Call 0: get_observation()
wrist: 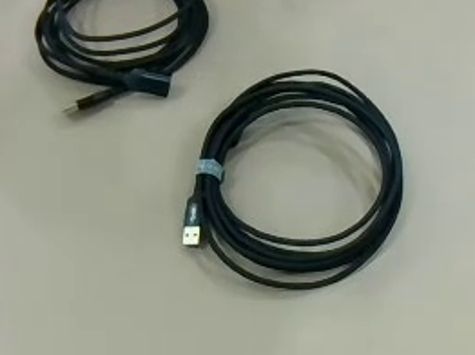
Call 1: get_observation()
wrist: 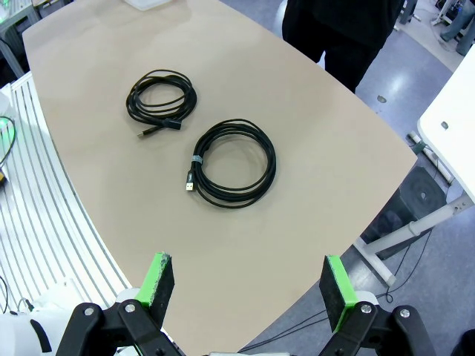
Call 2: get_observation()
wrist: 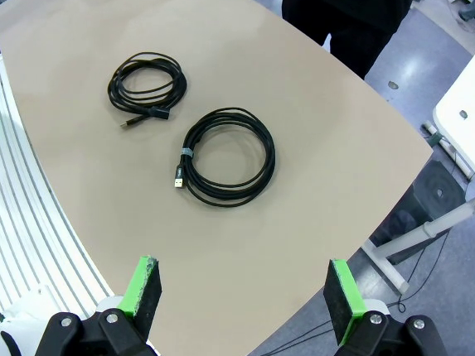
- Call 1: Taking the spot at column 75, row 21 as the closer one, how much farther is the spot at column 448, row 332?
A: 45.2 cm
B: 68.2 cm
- A: 45.2 cm
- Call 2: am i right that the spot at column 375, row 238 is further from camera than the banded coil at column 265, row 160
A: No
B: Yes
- B: Yes
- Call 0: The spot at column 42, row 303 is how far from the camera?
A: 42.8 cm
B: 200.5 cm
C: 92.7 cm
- A: 42.8 cm
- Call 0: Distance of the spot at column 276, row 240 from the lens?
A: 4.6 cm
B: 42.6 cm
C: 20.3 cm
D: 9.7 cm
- B: 42.6 cm
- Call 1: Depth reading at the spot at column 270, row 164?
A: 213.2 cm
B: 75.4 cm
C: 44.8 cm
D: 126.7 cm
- C: 44.8 cm
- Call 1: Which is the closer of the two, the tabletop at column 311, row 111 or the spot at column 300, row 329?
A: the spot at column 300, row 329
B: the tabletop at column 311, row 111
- B: the tabletop at column 311, row 111
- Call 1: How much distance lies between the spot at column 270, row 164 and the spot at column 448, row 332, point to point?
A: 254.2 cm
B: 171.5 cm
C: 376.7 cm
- B: 171.5 cm
